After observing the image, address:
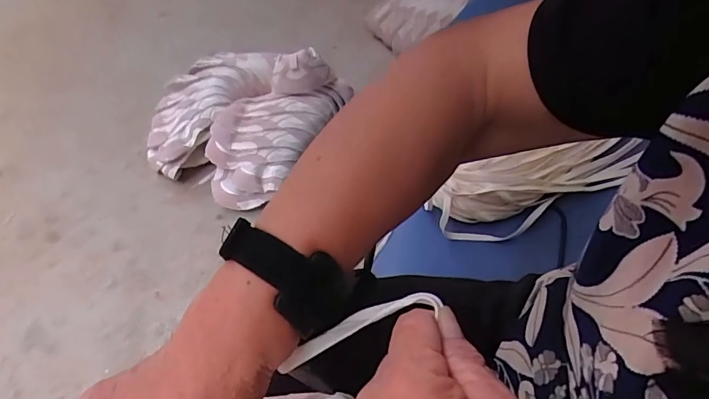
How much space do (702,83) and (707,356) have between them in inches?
4.48

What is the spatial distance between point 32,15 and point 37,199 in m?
0.545

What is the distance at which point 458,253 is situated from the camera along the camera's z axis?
59.7 cm

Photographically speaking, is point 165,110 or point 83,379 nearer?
point 83,379

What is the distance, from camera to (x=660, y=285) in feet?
0.712

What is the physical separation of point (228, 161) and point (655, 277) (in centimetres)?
85.8

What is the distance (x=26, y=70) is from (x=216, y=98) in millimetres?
549

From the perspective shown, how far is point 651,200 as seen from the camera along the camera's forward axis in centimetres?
21.4

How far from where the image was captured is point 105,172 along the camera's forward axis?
1.116m

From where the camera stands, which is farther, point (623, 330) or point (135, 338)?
point (135, 338)

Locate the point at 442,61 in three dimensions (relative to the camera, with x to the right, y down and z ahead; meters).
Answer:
(0.047, -0.073, 0.245)

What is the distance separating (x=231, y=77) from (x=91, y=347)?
62.5 centimetres

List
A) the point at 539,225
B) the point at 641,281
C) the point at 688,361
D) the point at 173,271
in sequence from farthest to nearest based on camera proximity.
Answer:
the point at 173,271, the point at 539,225, the point at 641,281, the point at 688,361

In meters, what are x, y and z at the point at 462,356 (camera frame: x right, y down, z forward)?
(0.048, 0.070, 0.207)

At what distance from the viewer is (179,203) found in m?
1.005

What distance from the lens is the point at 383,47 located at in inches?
53.38

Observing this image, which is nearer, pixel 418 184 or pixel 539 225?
pixel 418 184

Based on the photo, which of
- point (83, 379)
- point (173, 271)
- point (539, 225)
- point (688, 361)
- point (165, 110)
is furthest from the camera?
point (165, 110)

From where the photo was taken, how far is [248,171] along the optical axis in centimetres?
94.7

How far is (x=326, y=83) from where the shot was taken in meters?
1.049

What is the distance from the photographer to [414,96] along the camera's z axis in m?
0.246

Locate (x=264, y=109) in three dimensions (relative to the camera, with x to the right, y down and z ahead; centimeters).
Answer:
(-19.3, -19.1, 98.5)

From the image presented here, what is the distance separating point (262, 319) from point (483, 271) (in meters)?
0.431
